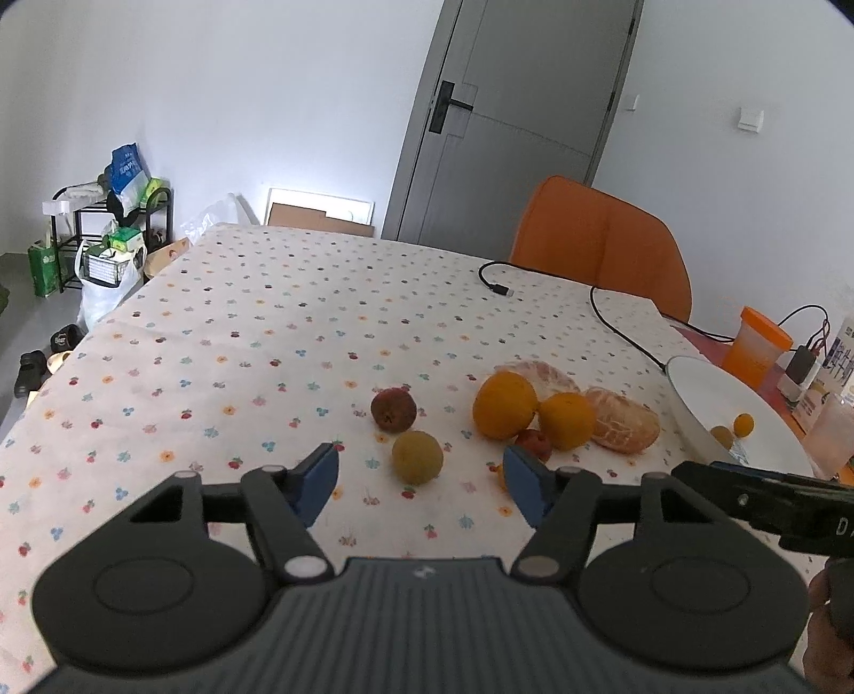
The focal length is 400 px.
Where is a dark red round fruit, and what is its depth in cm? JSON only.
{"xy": [393, 408], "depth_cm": 21.9}
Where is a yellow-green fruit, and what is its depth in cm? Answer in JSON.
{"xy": [416, 454], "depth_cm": 19.2}
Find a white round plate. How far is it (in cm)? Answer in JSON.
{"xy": [707, 396], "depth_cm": 34.8}
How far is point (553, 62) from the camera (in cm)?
130.0
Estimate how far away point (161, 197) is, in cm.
132.5
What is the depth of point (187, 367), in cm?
22.2
